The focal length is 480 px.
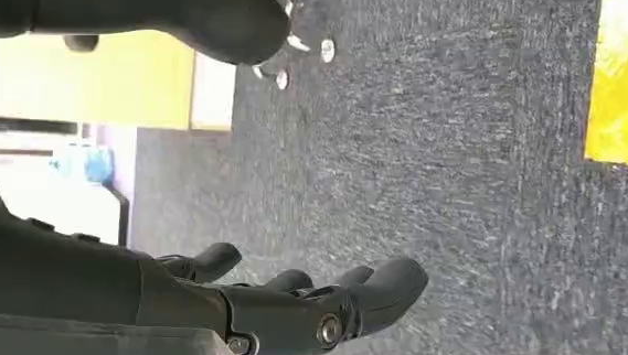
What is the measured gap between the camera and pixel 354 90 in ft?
3.024

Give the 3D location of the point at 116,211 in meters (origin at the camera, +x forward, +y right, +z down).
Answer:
(2.783, -1.177, 0.200)

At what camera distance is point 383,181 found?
0.860 metres

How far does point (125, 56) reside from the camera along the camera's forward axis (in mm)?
1258

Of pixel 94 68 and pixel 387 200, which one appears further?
pixel 94 68

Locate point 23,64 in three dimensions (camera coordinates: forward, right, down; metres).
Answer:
(1.148, -0.734, -0.286)

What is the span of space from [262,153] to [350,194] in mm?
373

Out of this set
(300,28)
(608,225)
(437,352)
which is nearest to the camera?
(608,225)

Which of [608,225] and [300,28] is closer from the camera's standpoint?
[608,225]

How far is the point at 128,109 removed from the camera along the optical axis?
1.310 m

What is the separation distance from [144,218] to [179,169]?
55.1 cm

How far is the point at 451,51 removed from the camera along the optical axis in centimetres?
72.8

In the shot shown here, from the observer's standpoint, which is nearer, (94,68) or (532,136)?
(532,136)

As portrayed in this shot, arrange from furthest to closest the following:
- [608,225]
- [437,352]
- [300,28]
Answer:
[300,28], [437,352], [608,225]

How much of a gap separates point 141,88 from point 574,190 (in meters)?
1.107

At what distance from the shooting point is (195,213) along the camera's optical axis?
1638 mm

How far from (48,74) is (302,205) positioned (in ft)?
2.442

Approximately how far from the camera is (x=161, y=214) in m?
1.973

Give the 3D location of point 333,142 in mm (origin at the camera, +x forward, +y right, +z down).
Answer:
(983, 39, -72)

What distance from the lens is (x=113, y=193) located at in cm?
289.1

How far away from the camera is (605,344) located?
559mm

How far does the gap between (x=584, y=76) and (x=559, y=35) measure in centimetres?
6.2

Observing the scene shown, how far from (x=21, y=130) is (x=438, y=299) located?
14.276ft
